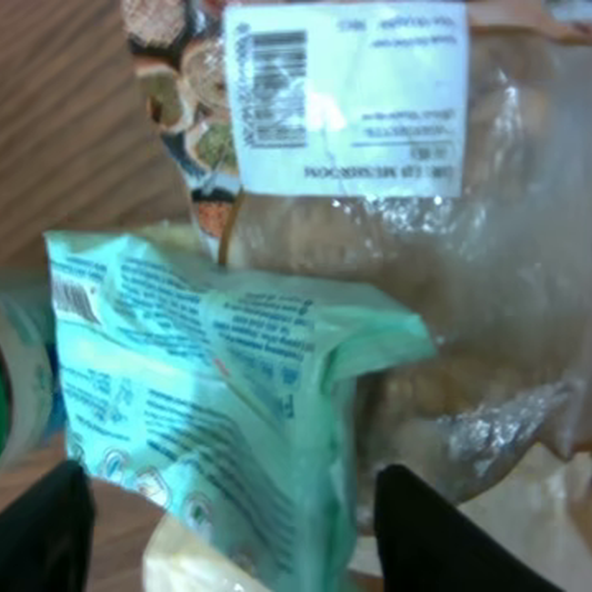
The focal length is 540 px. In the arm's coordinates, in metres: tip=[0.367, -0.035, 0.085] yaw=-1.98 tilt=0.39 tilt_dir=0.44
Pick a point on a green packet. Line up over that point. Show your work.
Green packet: at (212, 356)
Where the gripper would land: (266, 455)
Offset right in the picture ≈ -0.015 m
Offset up in the picture ≈ 0.017 m
Picture right, in the arm's axes = (cos(yaw), sin(yaw)) = (cos(-1.98), sin(-1.98)) = (-0.398, -0.917)
Picture up, in the arm's axes = (-sin(yaw), cos(yaw)) = (0.917, -0.398)
Move = offset right · picture right + offset up · picture up = -0.015 · (-0.398, -0.917) + 0.017 · (0.917, -0.398) = (0.022, 0.007) m
Goal = tip + move = (0.367, -0.035) + (0.022, 0.007) = (0.389, -0.028) m
Length of the move = √(0.022² + 0.007²) = 0.023 m
Lined up before the move (within 0.02 m)? 0.023 ≥ 0.02, so no
